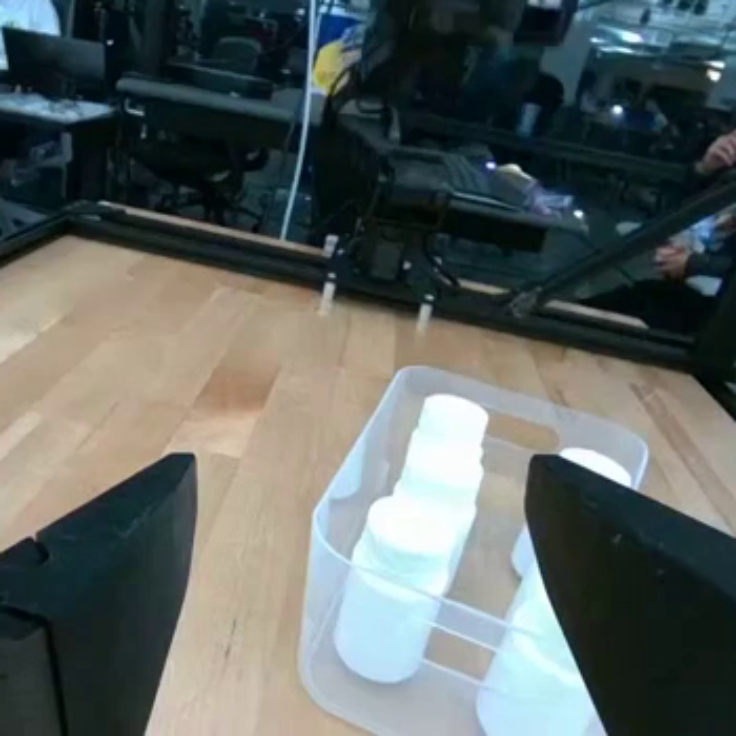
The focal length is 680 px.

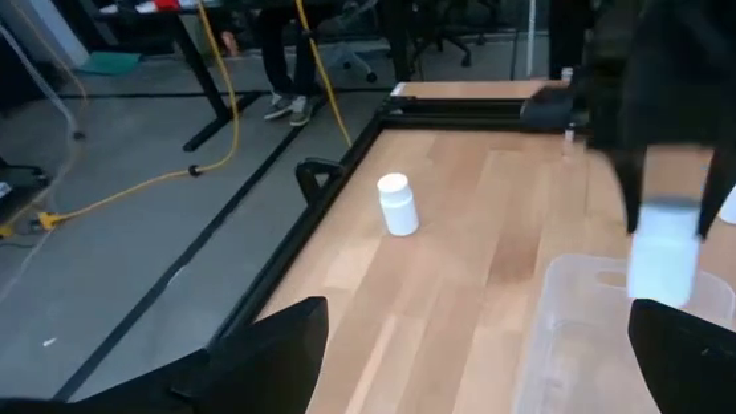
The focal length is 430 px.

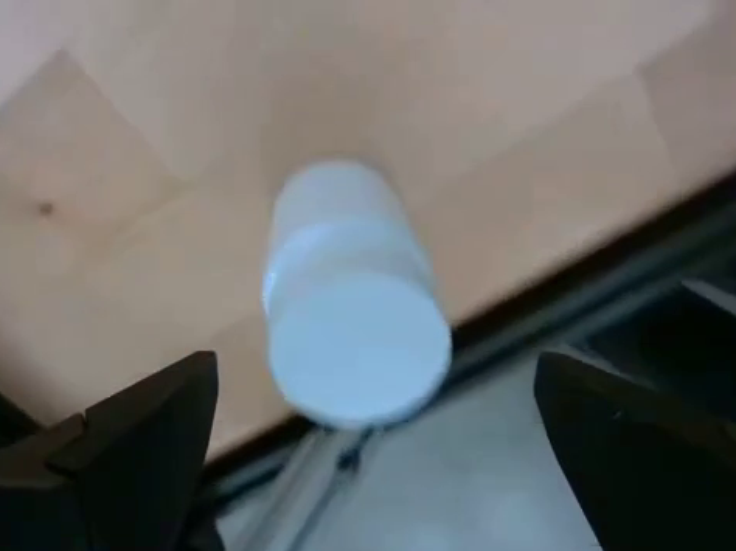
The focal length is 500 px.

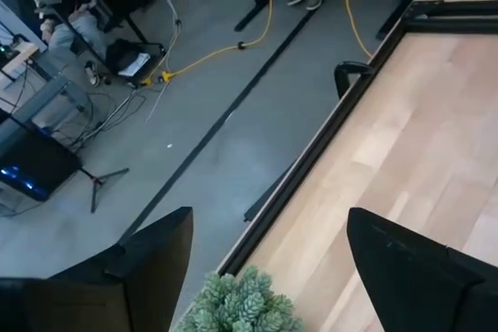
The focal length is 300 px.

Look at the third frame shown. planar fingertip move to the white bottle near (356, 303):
left 0.1 in, up 0.8 in
